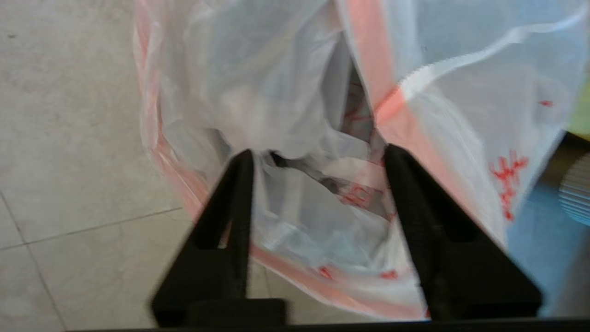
- Which object has the greater depth, point x=101, y=296 or point x=18, y=204? Tell me briefly.
- Point x=101, y=296 is the farther one.
- Which object has the greater depth, point x=33, y=57 or point x=459, y=159? Tell me briefly.
- Point x=33, y=57 is the farther one.
- Which object has the greater depth, point x=151, y=274 or point x=574, y=282? Tell me briefly.
- Point x=574, y=282 is the farther one.
- What depth does the camera see point x=388, y=108 at? Tell me briefly.
- About 6.5 inches from the camera.
- Determine the distance from point x=574, y=282 to point x=101, y=296. Tell me briefly.
- 42.5 inches or so.
- How far does point x=388, y=108 sit from point x=151, y=274? Tell me briefly.
- It's about 17.7 inches.
